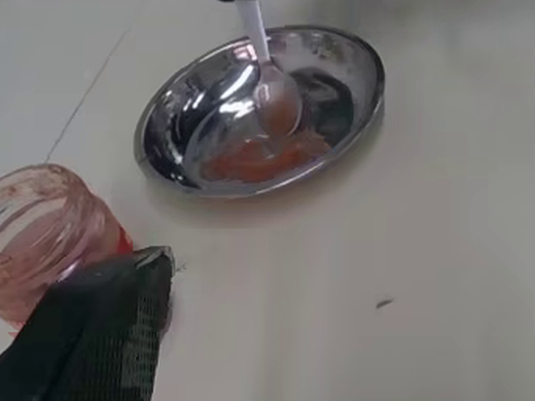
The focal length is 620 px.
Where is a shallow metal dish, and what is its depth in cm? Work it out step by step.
Location: (199, 127)
Edge pixels: (138, 160), (380, 66)
Apparent span = √((380 - 138)² + (160 - 66)²) = 260 px
Real span ≈ 13.6 cm
Distance from the camera = focal length × real span / apparent span = 620 × 13.6 / 260 = 32.4 cm
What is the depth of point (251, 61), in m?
0.365
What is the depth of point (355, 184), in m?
0.302
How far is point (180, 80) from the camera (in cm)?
35.5
